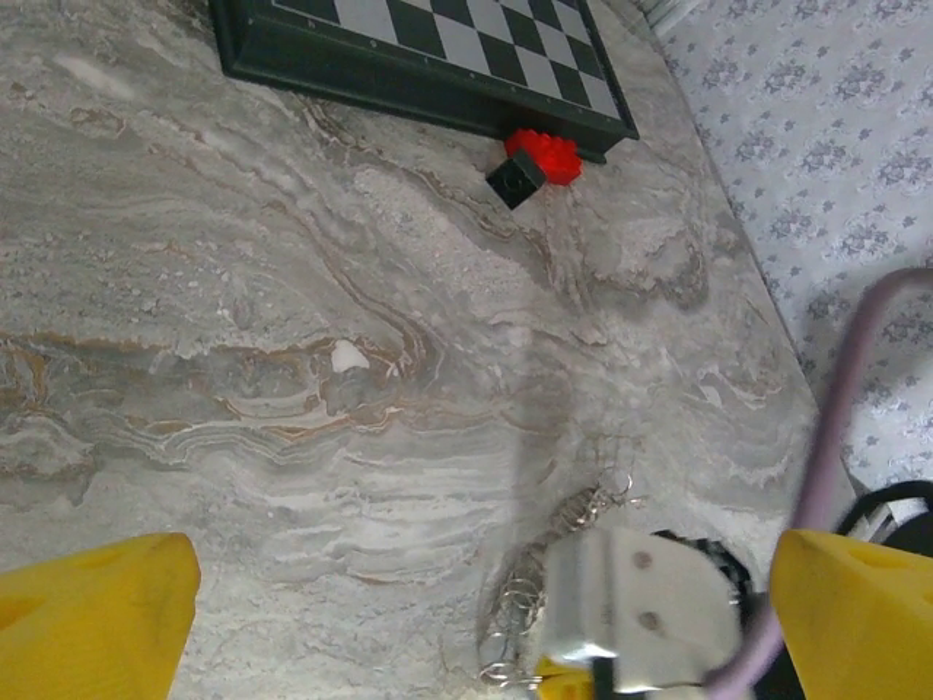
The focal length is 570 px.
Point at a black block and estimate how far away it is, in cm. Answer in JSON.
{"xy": [516, 178], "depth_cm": 41.5}
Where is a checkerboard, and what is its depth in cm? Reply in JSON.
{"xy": [532, 44], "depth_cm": 45.8}
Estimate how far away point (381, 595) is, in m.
0.271
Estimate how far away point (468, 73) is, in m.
0.390
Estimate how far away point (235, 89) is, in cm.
31.7
